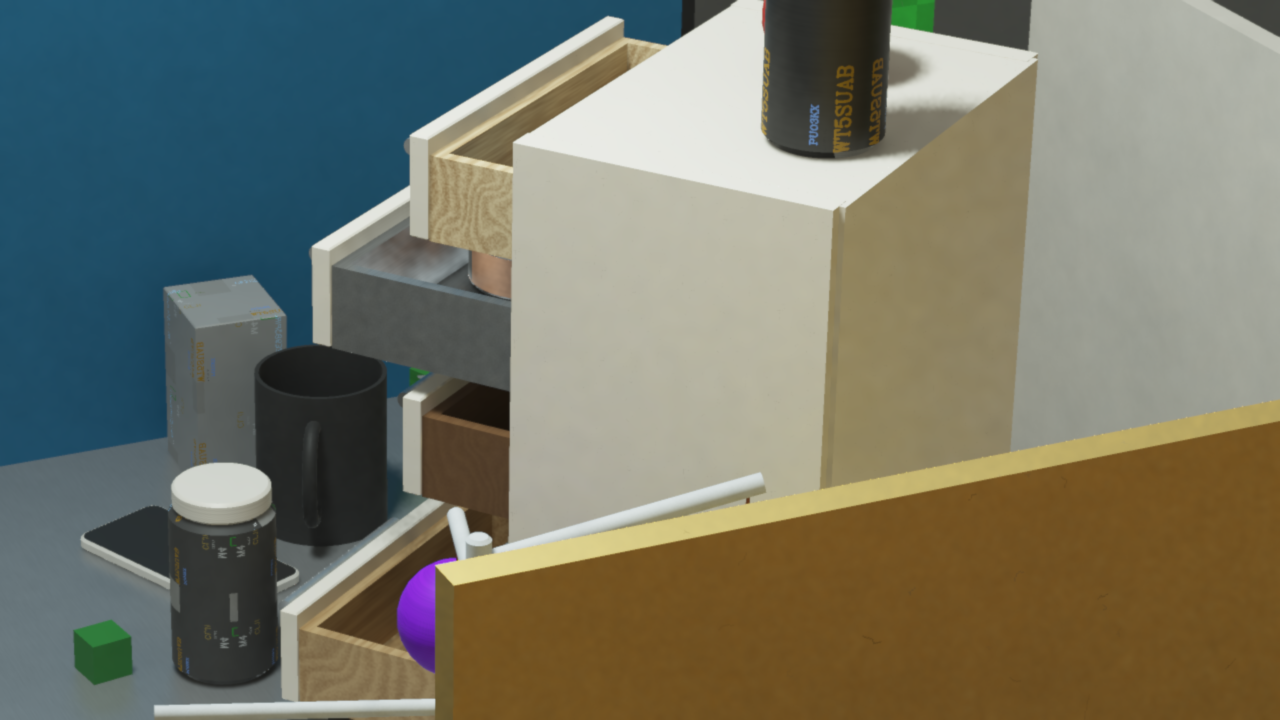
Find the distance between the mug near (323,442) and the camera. ~2.61 m
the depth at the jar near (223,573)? ~2.42 m
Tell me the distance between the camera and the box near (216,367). ~2.67 m
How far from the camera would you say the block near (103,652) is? ~2.45 m
